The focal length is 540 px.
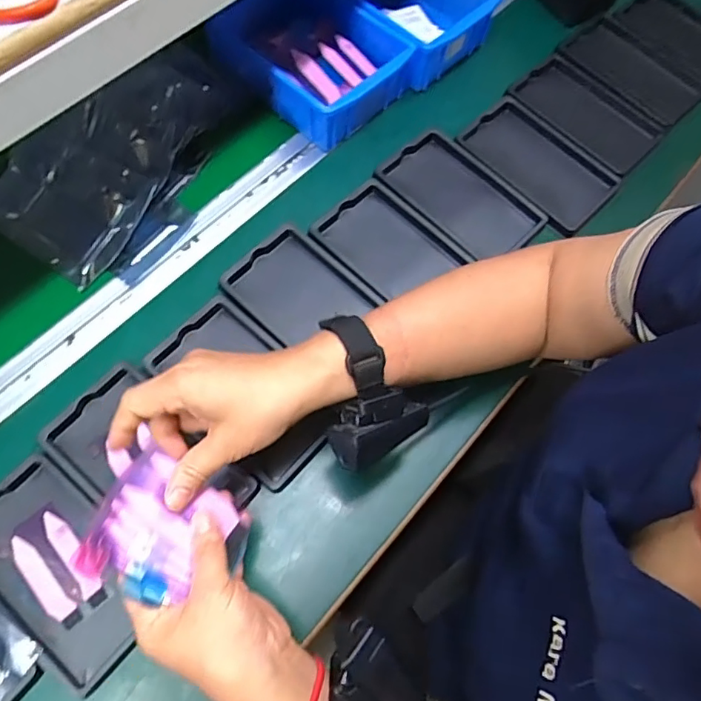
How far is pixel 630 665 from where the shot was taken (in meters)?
0.192

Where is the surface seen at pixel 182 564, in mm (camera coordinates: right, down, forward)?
(-108, 137, 347)

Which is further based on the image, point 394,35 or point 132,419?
point 394,35

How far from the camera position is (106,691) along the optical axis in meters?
0.377

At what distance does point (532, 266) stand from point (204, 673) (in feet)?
1.112

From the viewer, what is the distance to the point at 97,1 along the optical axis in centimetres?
32.1

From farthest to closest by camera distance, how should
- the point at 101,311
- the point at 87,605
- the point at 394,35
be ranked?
the point at 394,35
the point at 101,311
the point at 87,605

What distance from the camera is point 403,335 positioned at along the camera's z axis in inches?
14.64

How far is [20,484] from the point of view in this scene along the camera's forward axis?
0.423 m

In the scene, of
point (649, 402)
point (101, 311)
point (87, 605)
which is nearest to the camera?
point (649, 402)

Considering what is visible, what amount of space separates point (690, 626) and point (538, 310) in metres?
0.224

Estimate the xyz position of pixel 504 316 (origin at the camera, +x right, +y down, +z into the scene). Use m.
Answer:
(0.108, -0.024, 0.382)

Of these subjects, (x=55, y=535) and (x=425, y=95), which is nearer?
(x=55, y=535)

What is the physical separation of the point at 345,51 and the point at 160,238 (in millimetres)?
284

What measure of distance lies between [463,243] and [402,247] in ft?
0.194

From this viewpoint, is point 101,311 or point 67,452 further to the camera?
point 101,311

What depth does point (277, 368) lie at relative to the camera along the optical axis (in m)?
0.346

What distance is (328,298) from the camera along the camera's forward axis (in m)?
0.536

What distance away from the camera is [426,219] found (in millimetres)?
529

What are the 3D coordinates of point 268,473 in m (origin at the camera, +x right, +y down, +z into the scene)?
(-0.066, 0.099, 0.435)

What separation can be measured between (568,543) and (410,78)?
0.501 metres

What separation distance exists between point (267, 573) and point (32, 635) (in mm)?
167

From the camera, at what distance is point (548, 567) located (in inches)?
10.96
